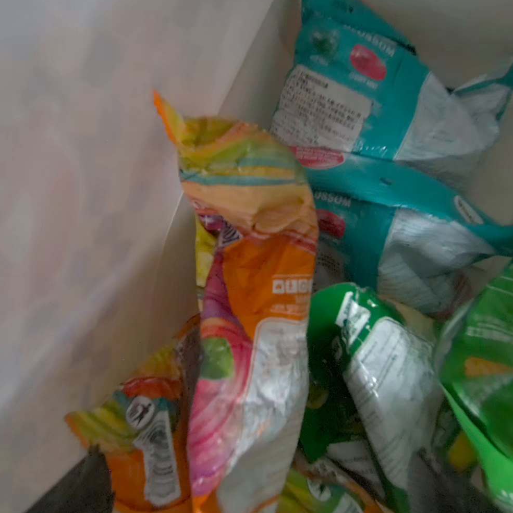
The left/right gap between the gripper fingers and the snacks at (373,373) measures 1.8 inches to the right.
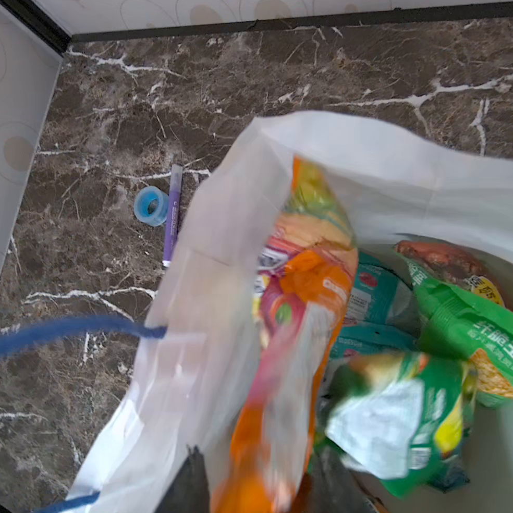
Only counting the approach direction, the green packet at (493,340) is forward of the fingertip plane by 4.0 inches.
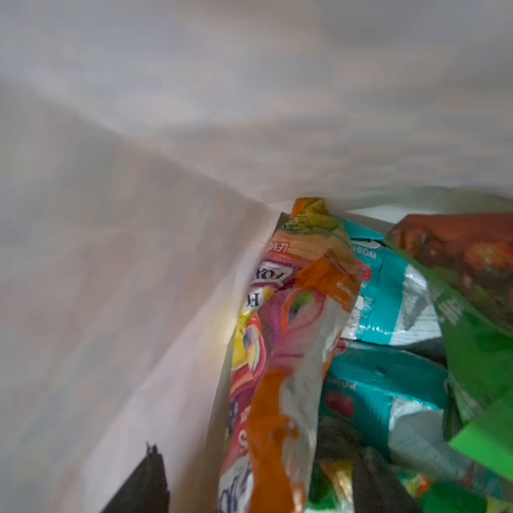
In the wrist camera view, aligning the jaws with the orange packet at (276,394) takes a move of 0.2 inches to the right and 0.2 inches up.
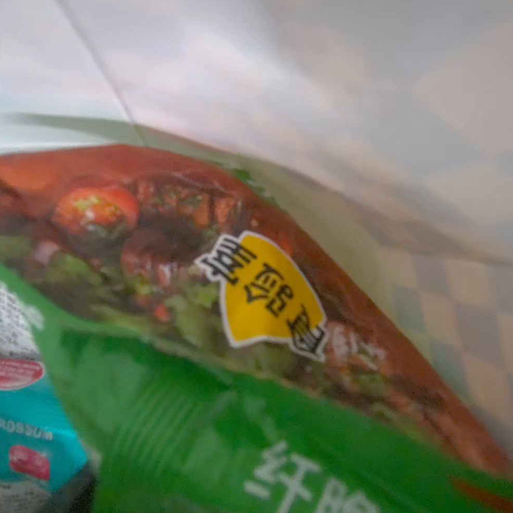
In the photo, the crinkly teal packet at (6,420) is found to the left of the gripper.
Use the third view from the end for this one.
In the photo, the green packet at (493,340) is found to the right of the gripper.
